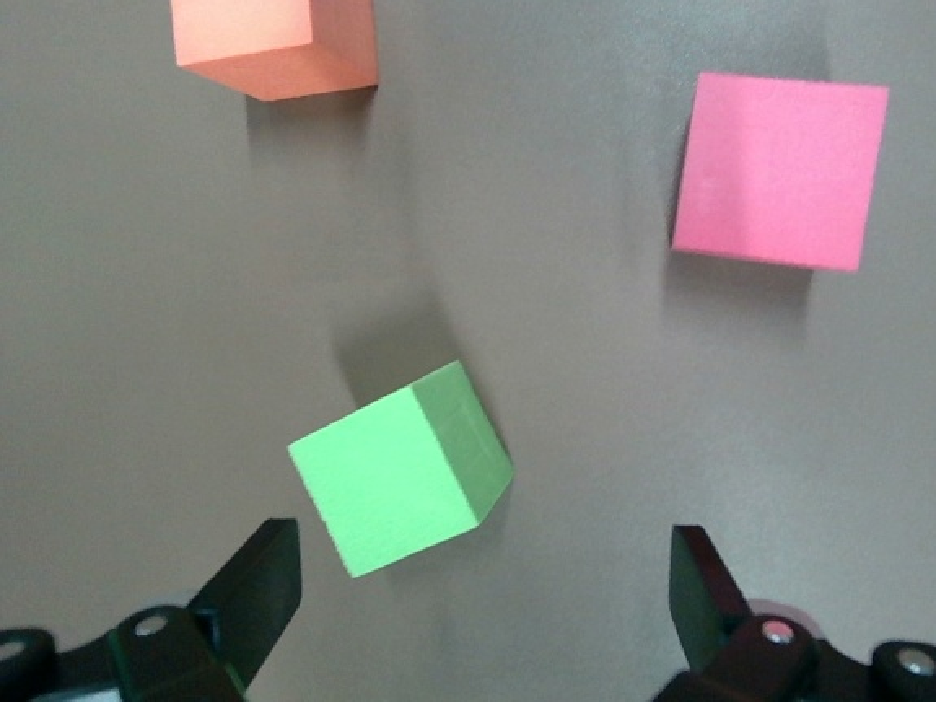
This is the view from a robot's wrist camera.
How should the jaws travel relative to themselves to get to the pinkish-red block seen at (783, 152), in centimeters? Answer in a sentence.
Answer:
You'd move 9.5 centimetres right, 11.3 centimetres up and 5.3 centimetres forward.
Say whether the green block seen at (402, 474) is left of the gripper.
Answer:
yes
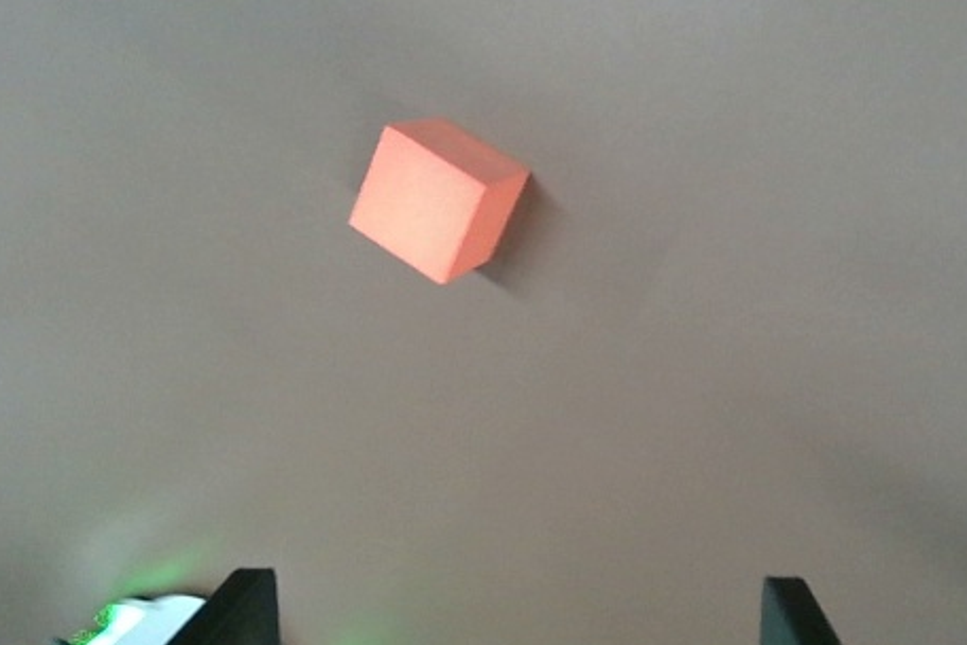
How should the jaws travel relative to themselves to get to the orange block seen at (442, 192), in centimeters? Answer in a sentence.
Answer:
You'd move 5.6 centimetres left, 9.8 centimetres up and 25.7 centimetres forward.
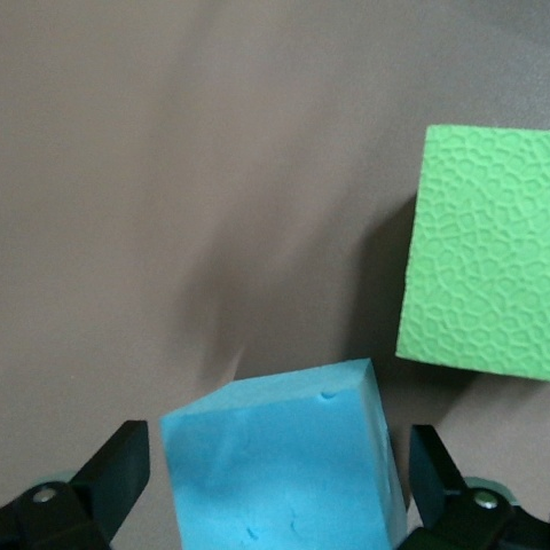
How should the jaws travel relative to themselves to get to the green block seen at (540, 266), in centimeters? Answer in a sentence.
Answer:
You'd move 6.6 centimetres right, 7.0 centimetres up and 5.2 centimetres back.
